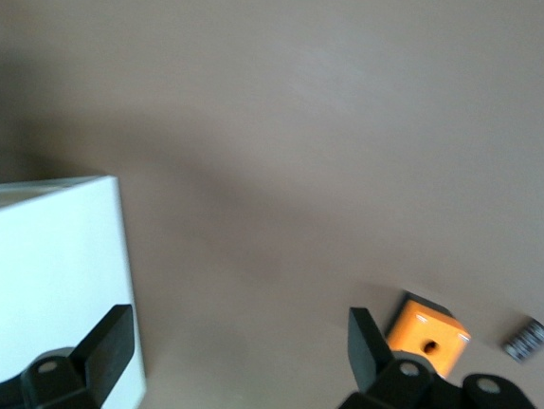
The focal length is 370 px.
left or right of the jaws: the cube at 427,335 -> It's right for the cube at 427,335.
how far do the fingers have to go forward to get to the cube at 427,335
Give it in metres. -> 0.297 m forward.
